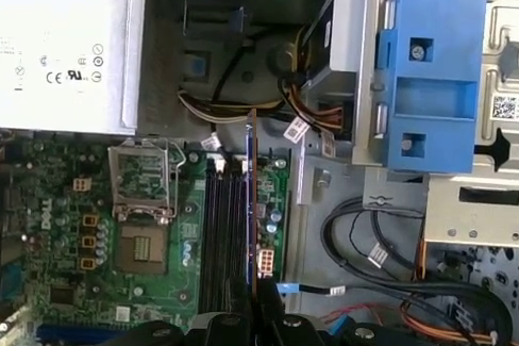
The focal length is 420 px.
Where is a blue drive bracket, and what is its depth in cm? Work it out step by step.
Pixel: (435, 77)
Edge pixels: (374, 76), (478, 85)
Apparent size = √((478 − 374)² + (85 − 76)²) = 104 px
Real size ≈ 4.6 cm
Depth = focal length × real size ÷ apparent size = 420 × 4.6 ÷ 104 = 18.6 cm
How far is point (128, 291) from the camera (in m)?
0.36
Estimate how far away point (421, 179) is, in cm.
30.3
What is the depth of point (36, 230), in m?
0.36
